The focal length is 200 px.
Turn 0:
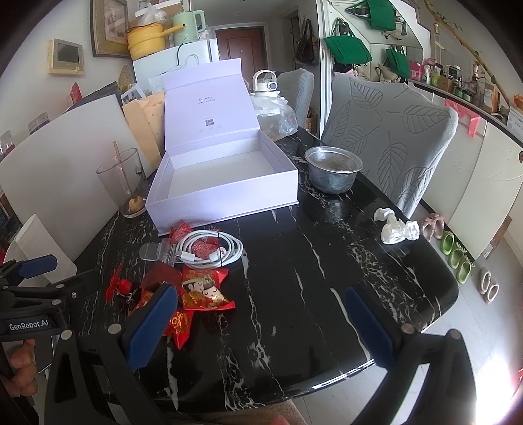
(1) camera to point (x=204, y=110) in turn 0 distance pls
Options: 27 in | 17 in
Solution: 17 in
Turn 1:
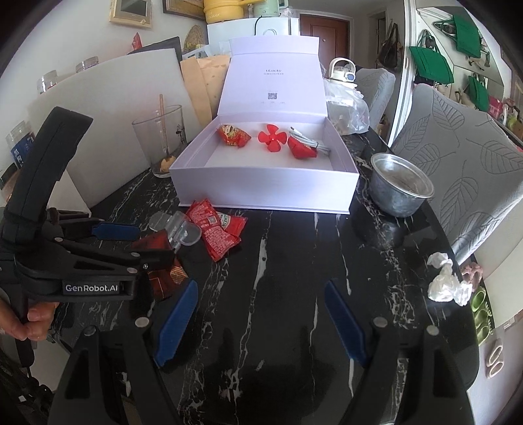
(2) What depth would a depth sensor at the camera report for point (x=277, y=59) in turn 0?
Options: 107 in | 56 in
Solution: 107 in
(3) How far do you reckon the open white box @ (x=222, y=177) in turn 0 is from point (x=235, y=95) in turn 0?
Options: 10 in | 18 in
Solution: 10 in
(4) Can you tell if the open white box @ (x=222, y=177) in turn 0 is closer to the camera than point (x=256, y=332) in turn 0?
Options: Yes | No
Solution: No
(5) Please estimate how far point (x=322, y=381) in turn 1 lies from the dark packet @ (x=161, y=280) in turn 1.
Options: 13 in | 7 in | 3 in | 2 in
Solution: 7 in
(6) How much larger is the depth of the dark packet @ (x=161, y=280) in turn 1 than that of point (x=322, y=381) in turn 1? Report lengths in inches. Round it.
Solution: 2 in
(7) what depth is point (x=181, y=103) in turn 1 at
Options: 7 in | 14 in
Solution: 14 in
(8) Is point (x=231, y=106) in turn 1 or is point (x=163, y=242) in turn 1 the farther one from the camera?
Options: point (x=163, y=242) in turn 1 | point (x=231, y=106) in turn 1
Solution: point (x=231, y=106) in turn 1
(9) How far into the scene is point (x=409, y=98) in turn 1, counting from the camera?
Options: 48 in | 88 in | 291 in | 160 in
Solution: 48 in
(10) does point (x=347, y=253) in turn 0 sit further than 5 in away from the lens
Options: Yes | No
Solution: Yes
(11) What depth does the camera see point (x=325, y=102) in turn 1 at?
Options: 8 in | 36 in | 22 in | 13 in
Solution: 13 in
